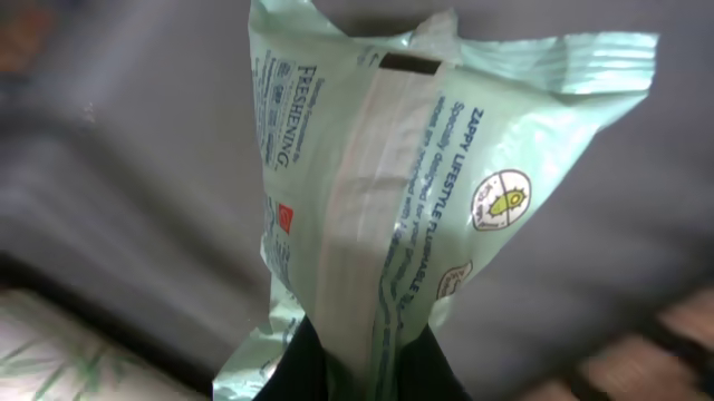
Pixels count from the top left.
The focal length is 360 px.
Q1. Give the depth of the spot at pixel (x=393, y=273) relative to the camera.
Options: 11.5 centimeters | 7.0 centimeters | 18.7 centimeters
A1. 7.0 centimeters

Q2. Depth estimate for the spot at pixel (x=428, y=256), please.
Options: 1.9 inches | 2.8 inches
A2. 2.8 inches

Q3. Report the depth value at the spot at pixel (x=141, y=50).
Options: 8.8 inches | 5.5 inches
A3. 5.5 inches

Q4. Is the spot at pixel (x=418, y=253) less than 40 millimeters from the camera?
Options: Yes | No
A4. No

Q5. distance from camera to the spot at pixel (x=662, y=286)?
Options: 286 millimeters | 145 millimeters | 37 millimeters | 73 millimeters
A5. 145 millimeters

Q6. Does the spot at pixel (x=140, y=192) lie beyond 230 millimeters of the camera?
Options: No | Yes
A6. No

